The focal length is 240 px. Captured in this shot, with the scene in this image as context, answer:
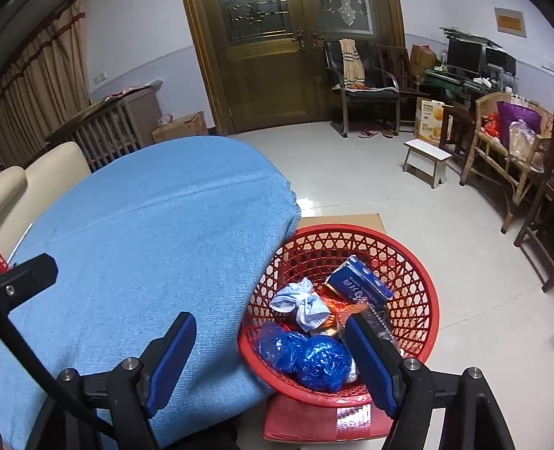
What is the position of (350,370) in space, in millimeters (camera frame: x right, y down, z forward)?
(88, 166, 234)

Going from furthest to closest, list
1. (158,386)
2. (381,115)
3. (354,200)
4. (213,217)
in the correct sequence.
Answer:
1. (381,115)
2. (354,200)
3. (213,217)
4. (158,386)

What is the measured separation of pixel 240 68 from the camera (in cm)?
208.7

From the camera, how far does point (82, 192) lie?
54.3 centimetres

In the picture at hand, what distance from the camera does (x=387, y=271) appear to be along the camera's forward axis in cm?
31.2

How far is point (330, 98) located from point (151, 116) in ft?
6.173

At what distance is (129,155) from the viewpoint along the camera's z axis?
0.683 metres

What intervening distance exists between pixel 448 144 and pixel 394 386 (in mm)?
2249

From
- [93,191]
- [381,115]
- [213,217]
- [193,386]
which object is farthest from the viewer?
[381,115]

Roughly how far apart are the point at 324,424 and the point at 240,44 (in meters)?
2.729

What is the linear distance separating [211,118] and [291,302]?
253.4cm

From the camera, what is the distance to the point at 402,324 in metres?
0.276

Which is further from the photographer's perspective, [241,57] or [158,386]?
[241,57]

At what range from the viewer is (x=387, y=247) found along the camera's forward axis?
30.5 centimetres

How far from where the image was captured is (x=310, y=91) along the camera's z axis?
7.578 feet

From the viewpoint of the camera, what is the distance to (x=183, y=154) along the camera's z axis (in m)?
0.539

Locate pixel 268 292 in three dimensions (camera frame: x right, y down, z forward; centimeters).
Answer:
(-1.2, 9.2, 31.9)

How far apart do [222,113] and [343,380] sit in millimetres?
2638

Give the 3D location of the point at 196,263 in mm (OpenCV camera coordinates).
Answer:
(-86, 40, 246)

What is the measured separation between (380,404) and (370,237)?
275 millimetres

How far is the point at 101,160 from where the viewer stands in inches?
72.00

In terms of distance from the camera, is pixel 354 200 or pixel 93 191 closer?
pixel 93 191

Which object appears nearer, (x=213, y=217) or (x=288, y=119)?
(x=213, y=217)
